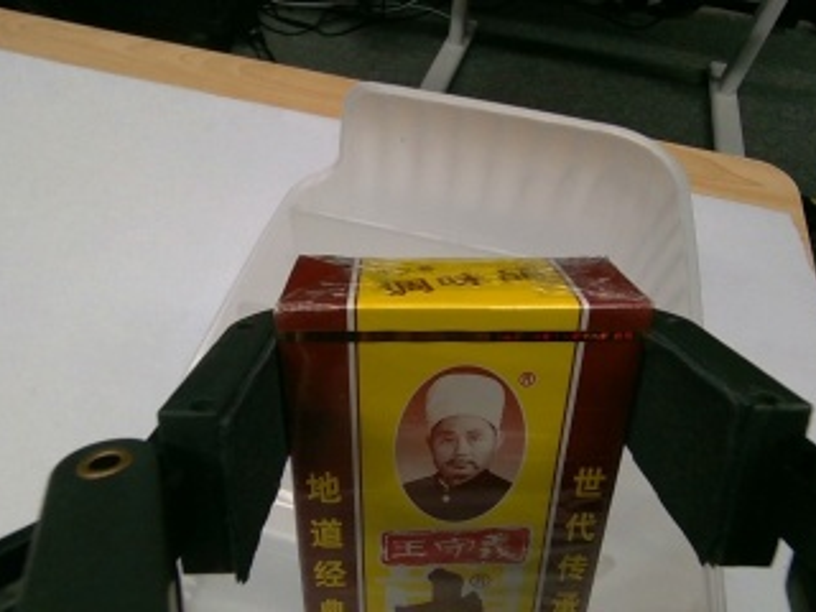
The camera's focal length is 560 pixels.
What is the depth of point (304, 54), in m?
1.56
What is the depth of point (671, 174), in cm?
18.7
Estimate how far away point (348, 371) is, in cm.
8.6
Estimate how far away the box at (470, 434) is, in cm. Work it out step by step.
Physical span ≈ 5.4 cm
Opposite edges: (291, 434), (623, 434)
Span in the image = 623 - 291 = 332 px
Depth = focal length · physical span / span in the image = 560 · 5.4 / 332 = 9.1 cm
